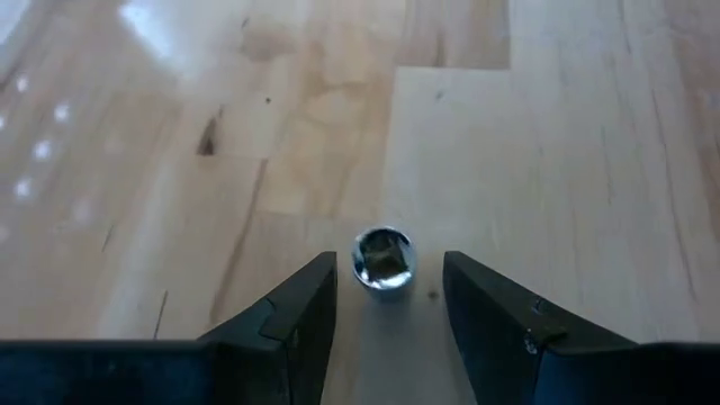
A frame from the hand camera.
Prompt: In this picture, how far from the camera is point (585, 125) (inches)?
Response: 5.0 inches

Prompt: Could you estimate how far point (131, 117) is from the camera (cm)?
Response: 15.4 centimeters

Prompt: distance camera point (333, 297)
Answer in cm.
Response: 9.2 centimeters

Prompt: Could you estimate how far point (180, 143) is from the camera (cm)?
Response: 14.5 centimeters

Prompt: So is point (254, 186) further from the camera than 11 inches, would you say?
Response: no

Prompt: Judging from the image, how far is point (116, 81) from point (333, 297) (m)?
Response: 0.149 meters

